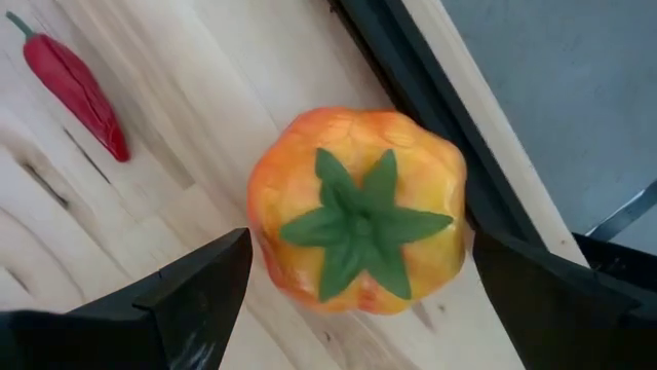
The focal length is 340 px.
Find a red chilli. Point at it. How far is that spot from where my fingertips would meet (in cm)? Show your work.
Where the fingertips would meet: pixel (364, 243), depth ≈ 10.9 cm
Red chilli: pixel (75, 84), depth ≈ 13.4 cm
Forward = object depth − fingertip depth = 13.4 − 10.9 = 2.5 cm
Right of the fingertips ≈ -11.5 cm
Down from the fingertips ≈ -6.0 cm
Distance = √(forward² + right² + down²) = √(2.5² + (-11.5)² + (-6.0)²) = 13.2 cm
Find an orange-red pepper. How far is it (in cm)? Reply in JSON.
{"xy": [358, 210], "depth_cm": 10.1}
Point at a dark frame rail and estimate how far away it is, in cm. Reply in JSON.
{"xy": [452, 111], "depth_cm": 14.5}
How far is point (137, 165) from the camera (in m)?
0.15
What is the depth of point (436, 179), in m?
0.10
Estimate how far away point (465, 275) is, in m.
0.17
